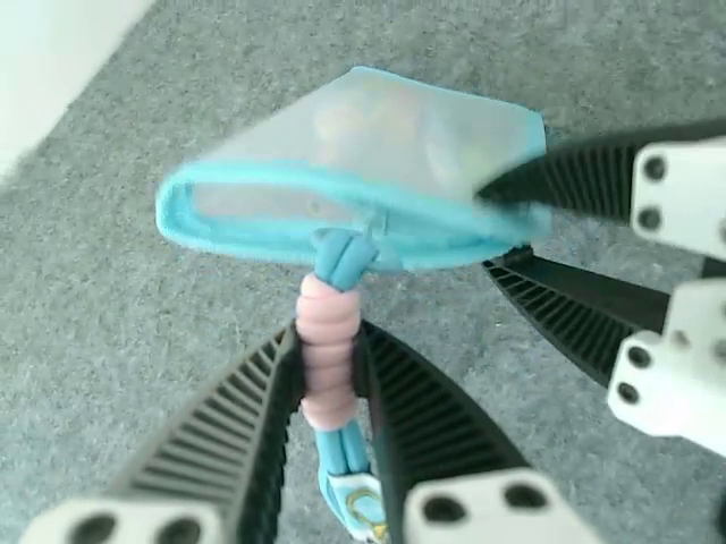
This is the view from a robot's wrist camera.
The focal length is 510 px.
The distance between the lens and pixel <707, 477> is 27.2 cm.
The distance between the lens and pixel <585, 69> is 33.1 cm.
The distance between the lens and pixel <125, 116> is 40.5 cm.
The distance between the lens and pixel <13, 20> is 40.9 cm.
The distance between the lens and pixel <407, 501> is 7.6 cm.
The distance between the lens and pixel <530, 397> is 29.7 cm.
